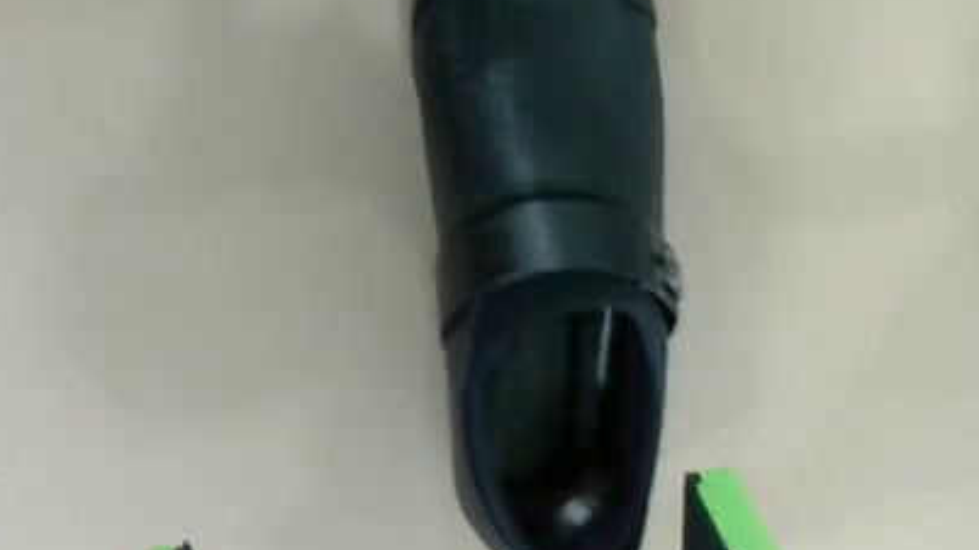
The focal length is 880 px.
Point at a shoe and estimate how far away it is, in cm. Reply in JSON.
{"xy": [532, 52], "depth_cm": 26.6}
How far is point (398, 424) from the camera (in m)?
0.359
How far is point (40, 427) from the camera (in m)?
0.345
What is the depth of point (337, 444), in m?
0.360
